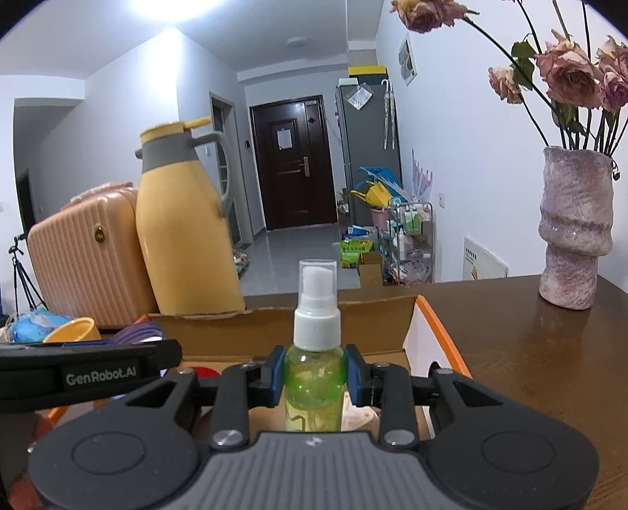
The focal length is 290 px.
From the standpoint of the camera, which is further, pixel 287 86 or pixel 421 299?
pixel 287 86

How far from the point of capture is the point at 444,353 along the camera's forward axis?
0.210m

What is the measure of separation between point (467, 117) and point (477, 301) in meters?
1.055

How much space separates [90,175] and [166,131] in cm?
325.7

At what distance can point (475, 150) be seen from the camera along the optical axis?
1018mm

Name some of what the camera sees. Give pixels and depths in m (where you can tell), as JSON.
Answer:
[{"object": "pink vase", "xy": [575, 231]}, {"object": "small green spray bottle", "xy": [314, 388], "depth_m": 0.115}, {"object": "brown table", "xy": [530, 353], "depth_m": 0.267}]

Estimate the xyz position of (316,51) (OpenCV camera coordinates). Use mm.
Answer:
(20, -3246, 3147)

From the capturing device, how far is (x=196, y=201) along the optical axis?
36.1 cm

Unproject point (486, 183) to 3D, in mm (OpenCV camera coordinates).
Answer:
(688, -404, 979)

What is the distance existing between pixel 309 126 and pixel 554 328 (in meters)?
4.486

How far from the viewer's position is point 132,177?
2.369m

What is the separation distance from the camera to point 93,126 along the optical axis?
7.086 feet

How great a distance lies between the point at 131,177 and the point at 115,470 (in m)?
3.146

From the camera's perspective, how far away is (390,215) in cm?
204.0

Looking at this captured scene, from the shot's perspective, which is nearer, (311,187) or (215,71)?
(215,71)

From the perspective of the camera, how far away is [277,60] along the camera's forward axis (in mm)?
3338

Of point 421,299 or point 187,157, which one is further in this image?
point 187,157

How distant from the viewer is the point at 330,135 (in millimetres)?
4028
